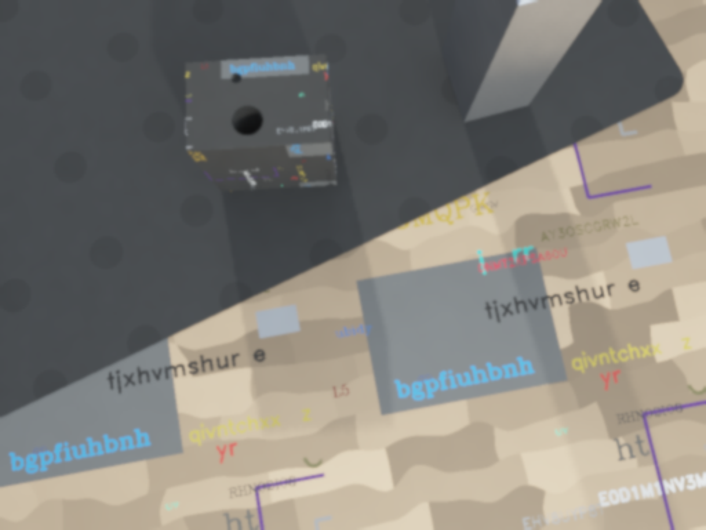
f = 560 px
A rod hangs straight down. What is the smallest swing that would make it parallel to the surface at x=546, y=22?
0 deg
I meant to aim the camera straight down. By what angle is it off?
8 deg
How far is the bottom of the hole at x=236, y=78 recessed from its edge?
0.4 cm
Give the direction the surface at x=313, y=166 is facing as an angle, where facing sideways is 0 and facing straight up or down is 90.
0 deg
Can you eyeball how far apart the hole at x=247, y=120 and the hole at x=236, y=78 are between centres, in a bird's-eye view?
2.0 cm
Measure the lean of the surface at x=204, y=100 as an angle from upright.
90 deg
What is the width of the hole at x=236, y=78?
0.5 cm
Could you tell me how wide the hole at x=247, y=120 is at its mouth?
1.3 cm
